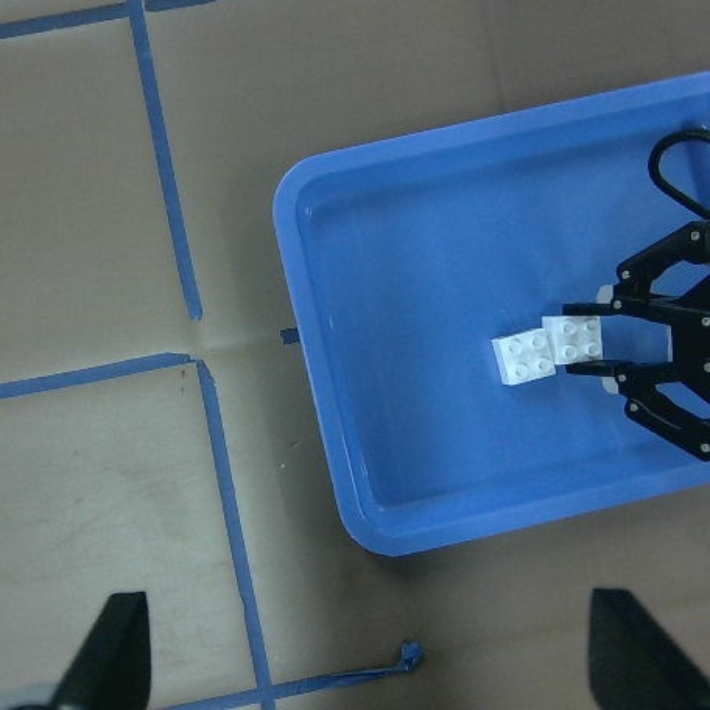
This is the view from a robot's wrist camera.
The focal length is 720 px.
**Question:** Need to align with the blue tray seen at <428, 243>: what's my horizontal and vertical correction?
**Answer:** Adjust 6.5 centimeters to the right and 8.7 centimeters up.

**Question:** how far in front of the tool tip is the blue tray seen at <428, 243>, along the approach
**Answer:** 34.9 centimeters forward.

